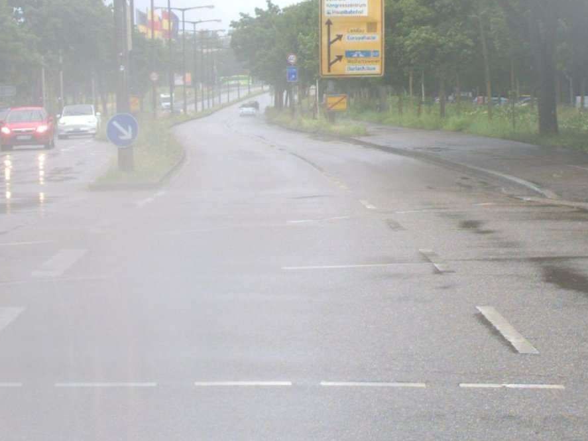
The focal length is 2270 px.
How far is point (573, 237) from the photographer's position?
76.2 feet

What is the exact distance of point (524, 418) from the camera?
10960 mm

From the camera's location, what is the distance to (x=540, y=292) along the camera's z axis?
17.0 metres

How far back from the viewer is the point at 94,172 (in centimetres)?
3963

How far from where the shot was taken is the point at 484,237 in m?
23.4
